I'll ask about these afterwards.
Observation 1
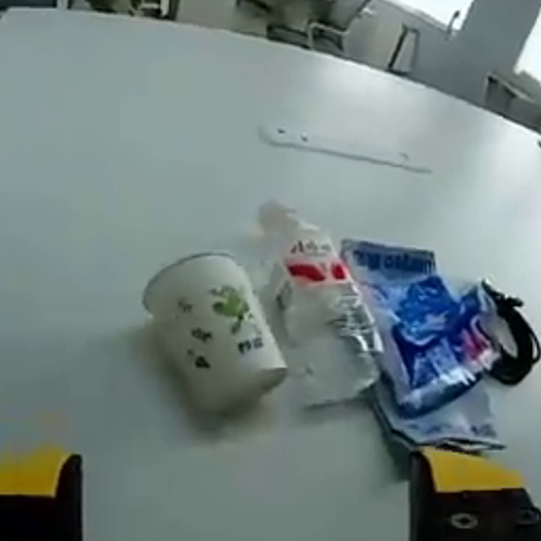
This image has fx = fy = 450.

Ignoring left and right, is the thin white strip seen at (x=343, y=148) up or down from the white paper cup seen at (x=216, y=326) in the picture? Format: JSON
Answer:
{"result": "up"}
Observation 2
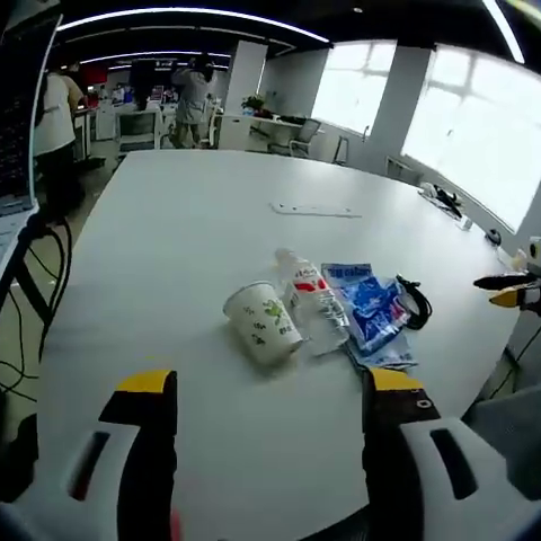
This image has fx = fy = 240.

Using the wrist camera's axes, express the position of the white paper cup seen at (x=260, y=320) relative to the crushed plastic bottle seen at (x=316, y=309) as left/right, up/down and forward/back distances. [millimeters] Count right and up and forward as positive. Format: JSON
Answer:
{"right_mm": -68, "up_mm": -4, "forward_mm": -43}
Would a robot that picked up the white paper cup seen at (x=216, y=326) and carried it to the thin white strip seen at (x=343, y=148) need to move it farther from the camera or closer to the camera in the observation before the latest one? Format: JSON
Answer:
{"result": "farther"}
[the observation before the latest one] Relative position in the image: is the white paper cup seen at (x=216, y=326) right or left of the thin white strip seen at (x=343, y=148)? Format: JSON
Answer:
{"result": "left"}
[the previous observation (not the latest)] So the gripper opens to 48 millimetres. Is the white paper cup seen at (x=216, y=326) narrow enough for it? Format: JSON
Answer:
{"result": false}
